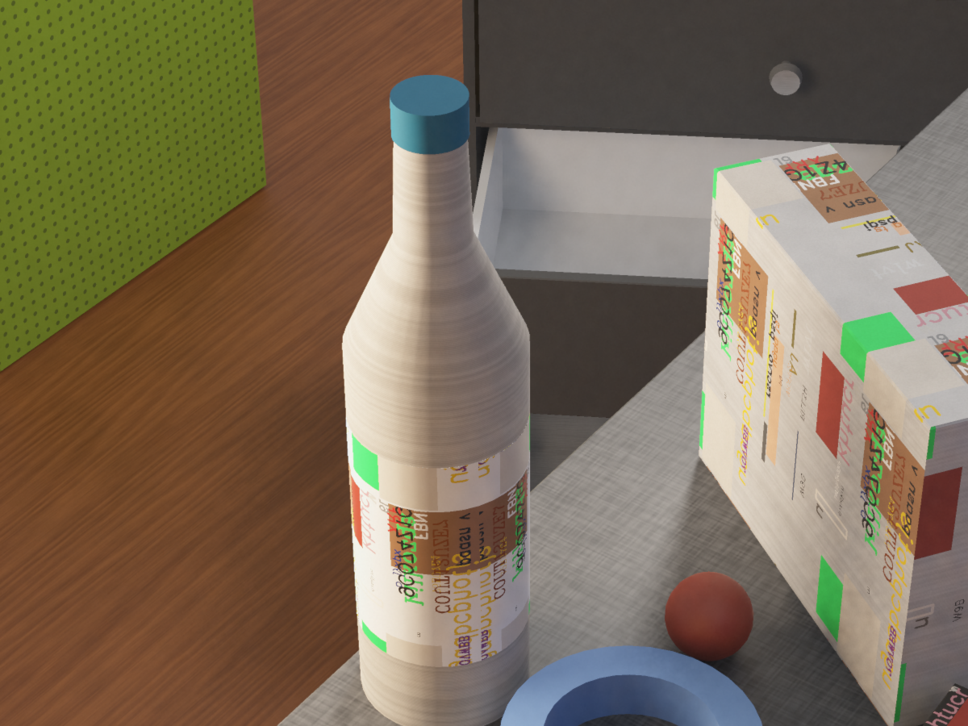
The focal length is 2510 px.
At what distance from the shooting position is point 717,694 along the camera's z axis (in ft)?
3.54

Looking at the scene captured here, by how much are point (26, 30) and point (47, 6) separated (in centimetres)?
3.5

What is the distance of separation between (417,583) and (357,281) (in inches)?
69.97

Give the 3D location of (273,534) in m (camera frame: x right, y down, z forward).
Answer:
(-0.208, 0.169, 2.467)

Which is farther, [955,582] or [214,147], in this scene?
[214,147]

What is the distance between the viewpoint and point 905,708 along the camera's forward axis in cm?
108.7

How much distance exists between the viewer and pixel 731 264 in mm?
1151

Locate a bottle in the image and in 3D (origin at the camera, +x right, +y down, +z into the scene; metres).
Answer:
(438,440), at (-0.018, 0.031, 0.998)

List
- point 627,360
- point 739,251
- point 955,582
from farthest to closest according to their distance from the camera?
1. point 627,360
2. point 739,251
3. point 955,582

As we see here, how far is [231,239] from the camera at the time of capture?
2.88 m

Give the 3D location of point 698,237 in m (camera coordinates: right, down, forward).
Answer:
(0.198, -0.115, 2.308)

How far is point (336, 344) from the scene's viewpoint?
8.910ft

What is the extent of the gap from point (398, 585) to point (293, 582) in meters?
1.37

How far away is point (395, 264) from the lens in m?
0.98

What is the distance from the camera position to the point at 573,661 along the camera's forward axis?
43.22 inches

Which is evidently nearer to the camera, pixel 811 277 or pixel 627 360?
pixel 811 277

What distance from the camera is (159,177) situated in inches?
109.74

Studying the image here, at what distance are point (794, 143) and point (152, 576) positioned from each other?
740 millimetres
